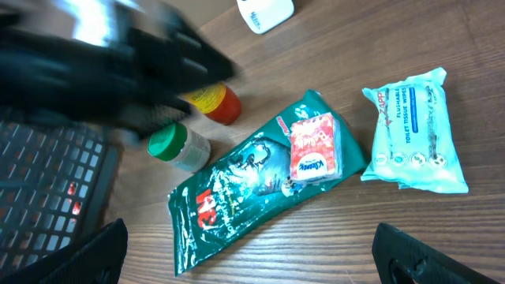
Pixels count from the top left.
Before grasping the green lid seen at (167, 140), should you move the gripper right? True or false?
false
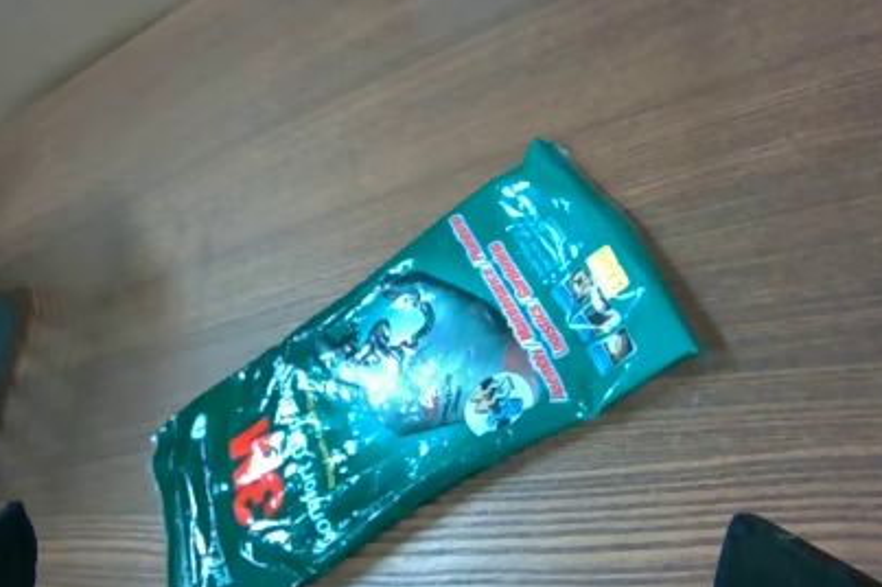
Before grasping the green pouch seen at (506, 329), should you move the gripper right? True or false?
true
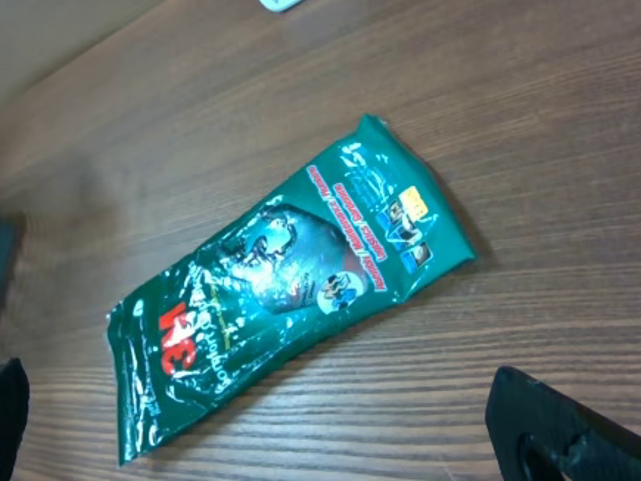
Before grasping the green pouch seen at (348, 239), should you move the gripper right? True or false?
true
